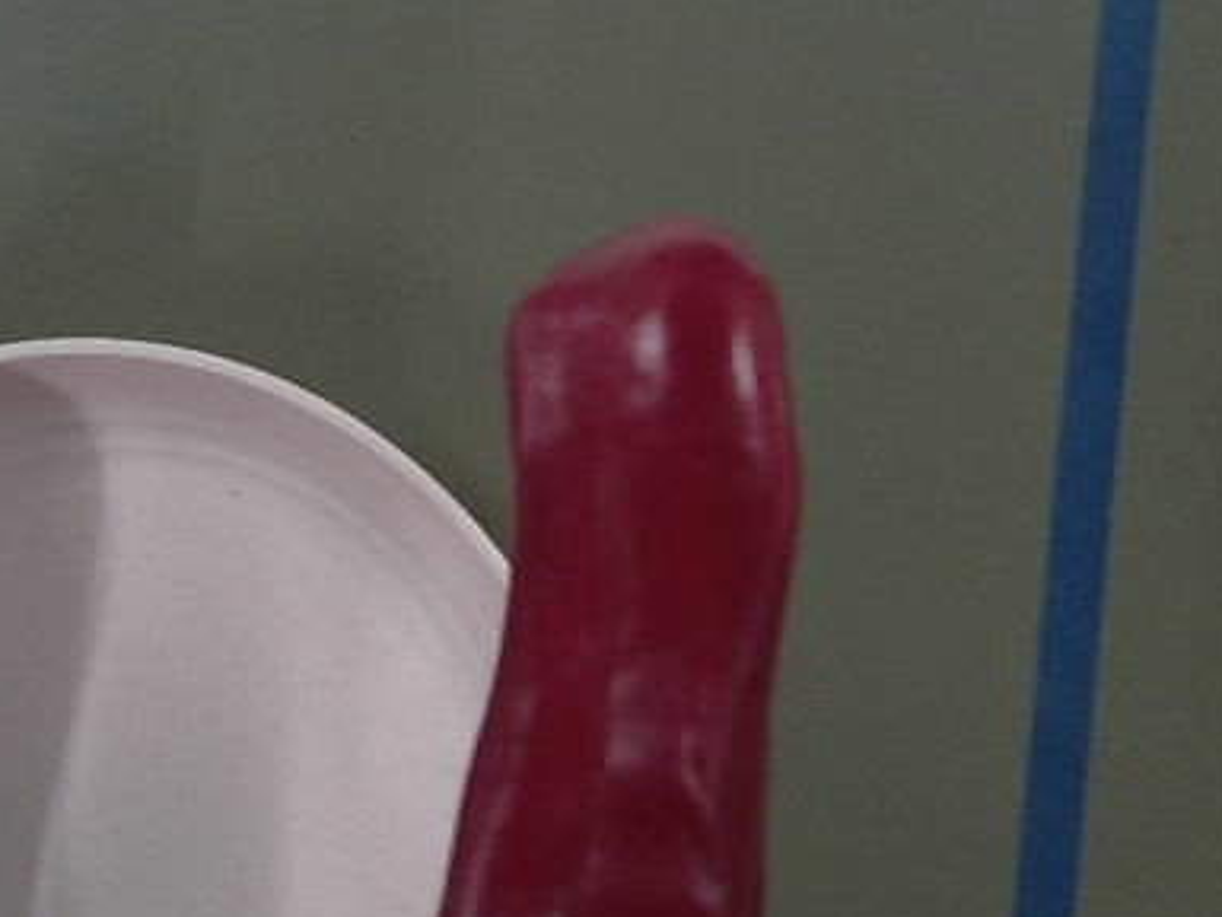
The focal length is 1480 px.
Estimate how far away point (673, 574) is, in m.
0.14
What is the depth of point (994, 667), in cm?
26.7
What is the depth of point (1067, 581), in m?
0.27
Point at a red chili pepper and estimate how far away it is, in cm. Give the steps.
Location: (599, 905)
Edges: (505, 638), (775, 661)
Size in pixels = sqrt((775 - 505)^2 + (661 - 638)^2) = 271 px
True size: about 2.7 cm
Depth = focal length * true size / size in pixels = 1480 * 2.7 / 271 = 14.7 cm
